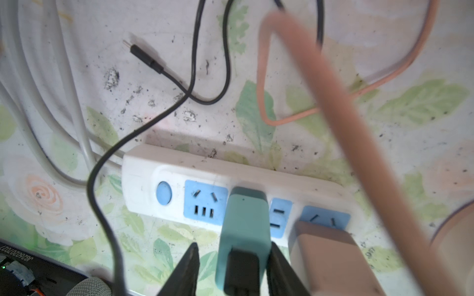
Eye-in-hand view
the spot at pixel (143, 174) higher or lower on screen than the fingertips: higher
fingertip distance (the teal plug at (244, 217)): 0.019 metres
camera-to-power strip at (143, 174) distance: 0.128 metres
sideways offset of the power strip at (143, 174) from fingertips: 0.067 metres to the left
